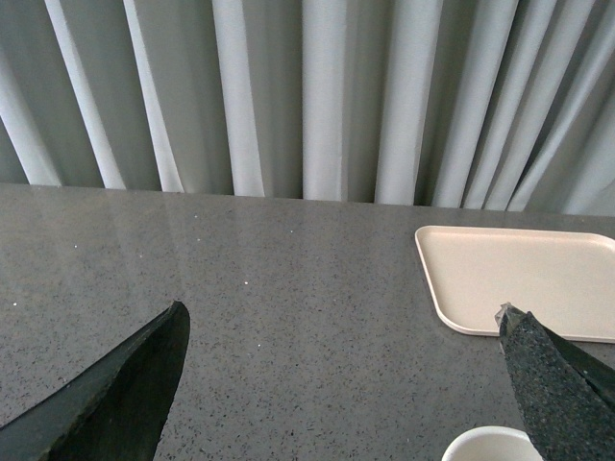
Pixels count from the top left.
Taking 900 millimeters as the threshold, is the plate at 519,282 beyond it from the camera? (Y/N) N
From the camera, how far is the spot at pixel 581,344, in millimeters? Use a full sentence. The camera sees the spot at pixel 581,344 at a depth of 405 millimeters.
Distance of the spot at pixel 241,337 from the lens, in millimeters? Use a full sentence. The spot at pixel 241,337 lies at roughly 408 millimeters from the camera.
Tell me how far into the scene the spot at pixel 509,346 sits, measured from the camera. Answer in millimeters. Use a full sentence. The distance between the lens and the spot at pixel 509,346 is 94 millimeters.
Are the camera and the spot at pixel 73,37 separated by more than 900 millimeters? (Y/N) N
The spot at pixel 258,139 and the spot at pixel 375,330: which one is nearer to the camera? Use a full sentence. Out of the spot at pixel 258,139 and the spot at pixel 375,330, closest to the camera is the spot at pixel 375,330.
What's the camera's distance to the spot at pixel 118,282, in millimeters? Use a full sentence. Measured from the camera, the spot at pixel 118,282 is 490 millimeters away.
